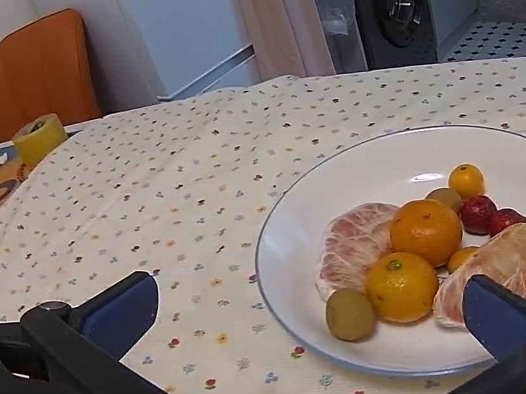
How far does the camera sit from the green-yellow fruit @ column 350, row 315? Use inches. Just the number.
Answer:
9.2
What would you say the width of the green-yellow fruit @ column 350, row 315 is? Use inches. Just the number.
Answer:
1.0
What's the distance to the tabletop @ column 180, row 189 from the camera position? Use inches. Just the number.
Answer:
17.5
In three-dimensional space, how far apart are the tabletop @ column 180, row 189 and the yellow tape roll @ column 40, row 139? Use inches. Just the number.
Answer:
11.8
